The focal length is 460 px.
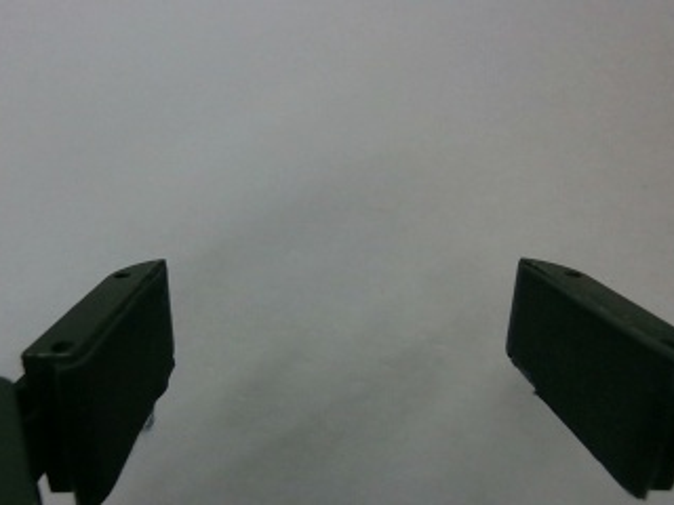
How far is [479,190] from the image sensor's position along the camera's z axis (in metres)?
0.160

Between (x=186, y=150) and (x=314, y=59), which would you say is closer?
(x=186, y=150)

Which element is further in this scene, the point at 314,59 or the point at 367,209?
the point at 314,59

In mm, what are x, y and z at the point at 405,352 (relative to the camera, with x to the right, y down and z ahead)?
(19, 28, 132)

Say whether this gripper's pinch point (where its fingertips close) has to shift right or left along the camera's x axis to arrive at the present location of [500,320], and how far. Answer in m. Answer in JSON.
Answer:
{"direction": "right", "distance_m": 0.045}

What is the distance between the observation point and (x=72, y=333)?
66mm

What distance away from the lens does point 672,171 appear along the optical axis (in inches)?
6.40

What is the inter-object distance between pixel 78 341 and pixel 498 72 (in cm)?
18.6

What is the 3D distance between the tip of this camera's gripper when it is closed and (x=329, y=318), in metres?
0.027

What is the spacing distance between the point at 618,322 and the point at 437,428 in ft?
0.205

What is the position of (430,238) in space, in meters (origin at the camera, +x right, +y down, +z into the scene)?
(0.030, -0.004, 0.151)

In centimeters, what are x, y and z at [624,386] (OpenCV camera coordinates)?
(4.4, 2.0, 7.3)

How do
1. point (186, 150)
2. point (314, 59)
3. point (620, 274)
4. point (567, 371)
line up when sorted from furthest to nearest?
point (314, 59)
point (186, 150)
point (620, 274)
point (567, 371)

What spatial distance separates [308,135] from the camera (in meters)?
0.177

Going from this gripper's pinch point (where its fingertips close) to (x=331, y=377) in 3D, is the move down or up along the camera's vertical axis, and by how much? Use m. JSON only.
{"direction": "down", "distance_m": 0.028}

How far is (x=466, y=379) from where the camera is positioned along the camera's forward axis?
0.128m

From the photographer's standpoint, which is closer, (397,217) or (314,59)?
(397,217)

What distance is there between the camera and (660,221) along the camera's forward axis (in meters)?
0.152

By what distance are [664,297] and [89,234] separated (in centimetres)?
18.5

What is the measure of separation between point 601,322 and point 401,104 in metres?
0.130

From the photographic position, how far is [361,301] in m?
0.140

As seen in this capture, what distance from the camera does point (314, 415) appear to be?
0.124 m

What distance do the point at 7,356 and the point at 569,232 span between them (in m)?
0.181

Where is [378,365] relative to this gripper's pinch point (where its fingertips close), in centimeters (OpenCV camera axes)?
(1.0, 2.4, 1.6)

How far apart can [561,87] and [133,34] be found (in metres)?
0.195

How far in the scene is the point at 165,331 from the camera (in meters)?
0.090

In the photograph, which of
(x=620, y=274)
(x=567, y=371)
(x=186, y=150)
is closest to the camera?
(x=567, y=371)
